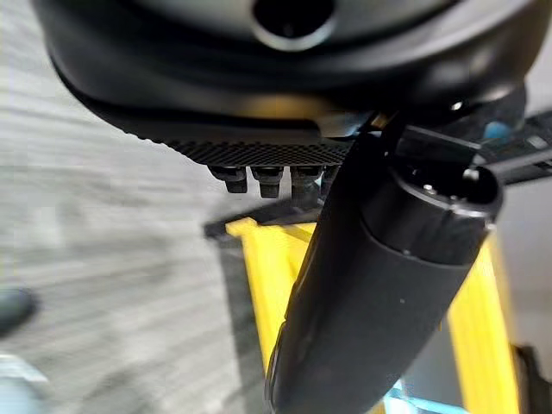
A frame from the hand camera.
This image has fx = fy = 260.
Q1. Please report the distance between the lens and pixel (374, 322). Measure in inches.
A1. 2.8 inches

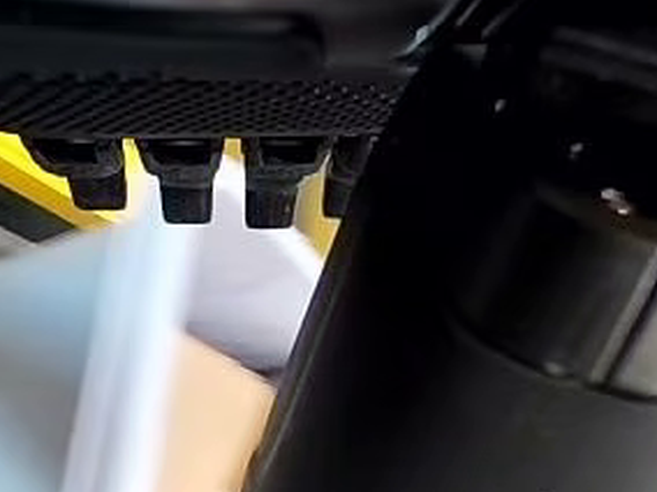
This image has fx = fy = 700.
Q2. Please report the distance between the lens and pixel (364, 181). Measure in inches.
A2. 2.7 inches

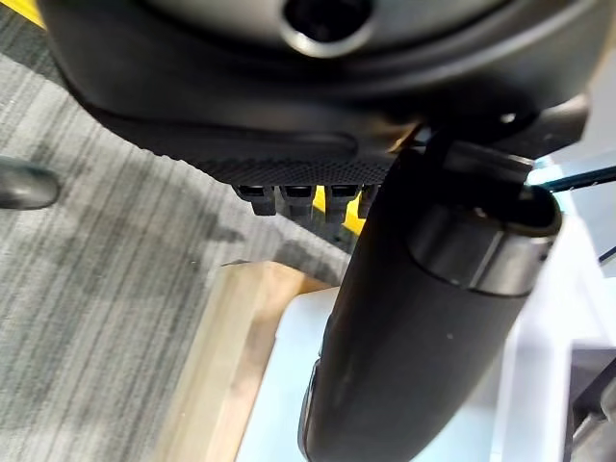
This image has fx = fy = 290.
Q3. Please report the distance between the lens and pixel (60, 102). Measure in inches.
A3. 16.3 inches

